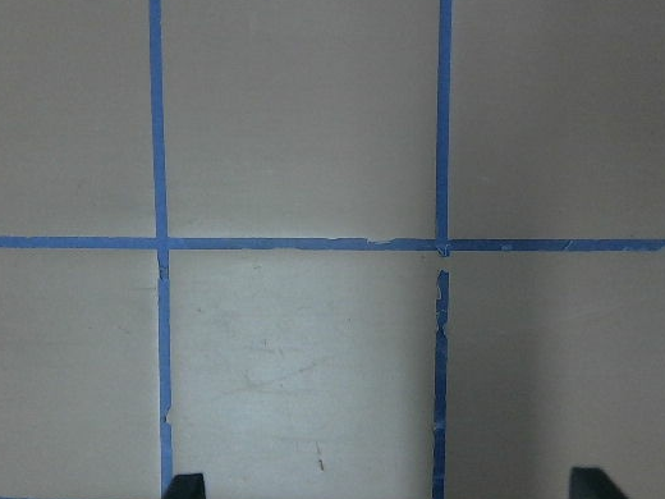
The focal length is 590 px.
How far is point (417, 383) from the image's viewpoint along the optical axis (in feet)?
1.66

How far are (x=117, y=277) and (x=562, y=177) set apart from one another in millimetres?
386

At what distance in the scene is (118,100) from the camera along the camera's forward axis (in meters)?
0.51

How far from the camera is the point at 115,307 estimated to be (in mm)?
519

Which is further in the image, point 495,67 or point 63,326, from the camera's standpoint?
point 63,326

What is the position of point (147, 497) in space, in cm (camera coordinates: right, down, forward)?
(-16.6, 22.3, 52.7)

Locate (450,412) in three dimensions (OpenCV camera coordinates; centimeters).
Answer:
(10.2, 14.1, 50.6)

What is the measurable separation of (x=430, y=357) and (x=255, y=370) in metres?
0.15

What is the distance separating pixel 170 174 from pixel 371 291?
0.20m

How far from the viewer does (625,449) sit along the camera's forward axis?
49.9 centimetres

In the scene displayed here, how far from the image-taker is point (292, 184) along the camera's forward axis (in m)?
0.50

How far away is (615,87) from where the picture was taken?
482mm

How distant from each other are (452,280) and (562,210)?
0.11m

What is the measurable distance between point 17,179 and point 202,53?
0.640 feet

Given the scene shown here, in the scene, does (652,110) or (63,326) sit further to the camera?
(63,326)

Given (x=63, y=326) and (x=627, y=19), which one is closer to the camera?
(x=627, y=19)

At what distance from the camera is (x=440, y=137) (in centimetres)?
49.3

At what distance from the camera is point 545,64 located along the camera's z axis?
48.5 cm

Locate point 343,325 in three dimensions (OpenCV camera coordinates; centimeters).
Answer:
(0.9, 6.5, 50.7)

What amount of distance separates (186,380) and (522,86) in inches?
14.88

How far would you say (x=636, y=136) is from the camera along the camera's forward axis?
483 mm
